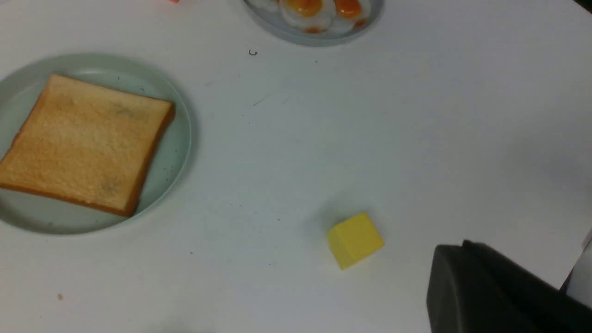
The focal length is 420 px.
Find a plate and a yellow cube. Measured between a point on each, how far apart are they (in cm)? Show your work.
Plate: pixel (183, 134), depth ≈ 40.6 cm
Yellow cube: pixel (355, 239), depth ≈ 36.1 cm
Gap across the image ≈ 18.7 cm
Depth gap = 40.6 − 36.1 = 4.5 cm
Distance = √(gap across the image² + depth gap²) = √(18.7² + 4.5²) = 19.2 cm
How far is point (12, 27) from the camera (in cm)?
43.3
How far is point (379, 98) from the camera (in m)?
0.477
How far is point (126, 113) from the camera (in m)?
0.388
